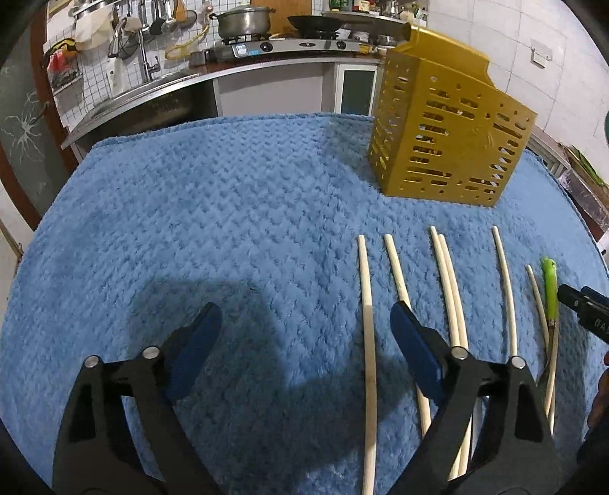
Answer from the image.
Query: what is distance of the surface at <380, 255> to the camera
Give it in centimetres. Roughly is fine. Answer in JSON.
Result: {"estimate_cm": 16}
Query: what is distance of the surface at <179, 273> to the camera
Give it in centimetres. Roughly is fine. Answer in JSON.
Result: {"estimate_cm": 15}
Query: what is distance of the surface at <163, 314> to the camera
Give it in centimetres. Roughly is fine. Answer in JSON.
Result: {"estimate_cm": 13}
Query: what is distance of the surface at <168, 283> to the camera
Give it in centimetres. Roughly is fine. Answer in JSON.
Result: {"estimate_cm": 14}
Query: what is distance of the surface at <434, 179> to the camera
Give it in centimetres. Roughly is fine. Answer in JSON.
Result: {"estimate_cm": 19}
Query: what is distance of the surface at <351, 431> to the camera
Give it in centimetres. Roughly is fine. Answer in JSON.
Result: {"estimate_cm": 9}
